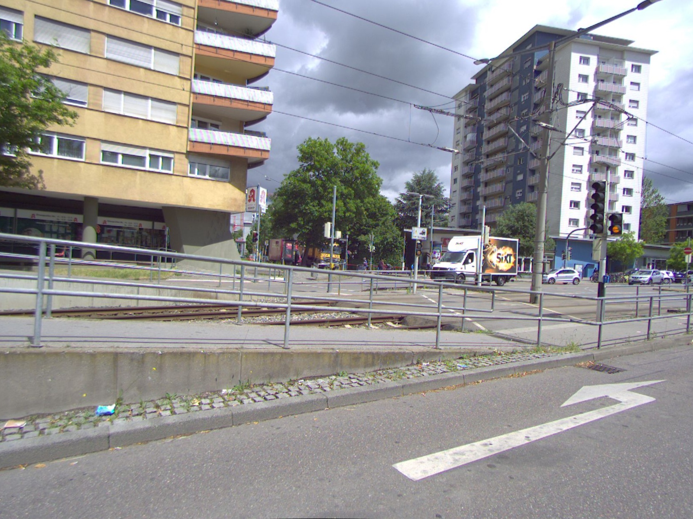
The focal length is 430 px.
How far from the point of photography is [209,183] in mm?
25569

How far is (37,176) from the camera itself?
21.1m

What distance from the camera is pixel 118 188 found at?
23056 millimetres

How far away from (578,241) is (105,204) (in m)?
64.7

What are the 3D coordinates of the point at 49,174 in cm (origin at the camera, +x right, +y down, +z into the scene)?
(-1544, -424, 2136)

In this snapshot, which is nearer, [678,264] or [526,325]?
[526,325]

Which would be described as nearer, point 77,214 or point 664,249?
point 77,214

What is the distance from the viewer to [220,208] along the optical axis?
27124mm

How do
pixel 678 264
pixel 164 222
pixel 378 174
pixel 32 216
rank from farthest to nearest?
pixel 678 264 → pixel 378 174 → pixel 164 222 → pixel 32 216

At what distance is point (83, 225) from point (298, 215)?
14869mm

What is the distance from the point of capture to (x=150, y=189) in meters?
23.9

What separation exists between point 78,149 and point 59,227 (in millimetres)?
5330

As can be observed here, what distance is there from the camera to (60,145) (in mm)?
21946

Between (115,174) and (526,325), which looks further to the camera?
(115,174)

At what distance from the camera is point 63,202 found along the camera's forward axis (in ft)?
81.6

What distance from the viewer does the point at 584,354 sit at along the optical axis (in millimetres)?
7022

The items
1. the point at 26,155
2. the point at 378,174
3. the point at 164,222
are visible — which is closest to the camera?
the point at 26,155

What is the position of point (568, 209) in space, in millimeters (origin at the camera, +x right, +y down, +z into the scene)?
(35415, -7619, 70216)

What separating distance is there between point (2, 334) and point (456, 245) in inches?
1049

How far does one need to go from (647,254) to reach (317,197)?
6177 cm

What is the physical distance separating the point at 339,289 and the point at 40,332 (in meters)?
13.7

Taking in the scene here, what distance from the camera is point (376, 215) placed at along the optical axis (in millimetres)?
67682

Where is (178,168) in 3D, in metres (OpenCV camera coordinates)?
(-9.92, -5.13, 24.64)
